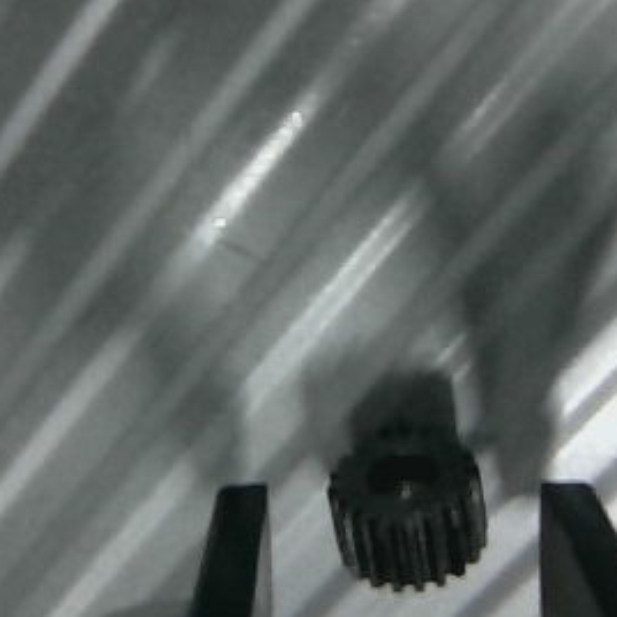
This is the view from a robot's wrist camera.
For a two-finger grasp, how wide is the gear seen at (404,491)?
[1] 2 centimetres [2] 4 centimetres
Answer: 1
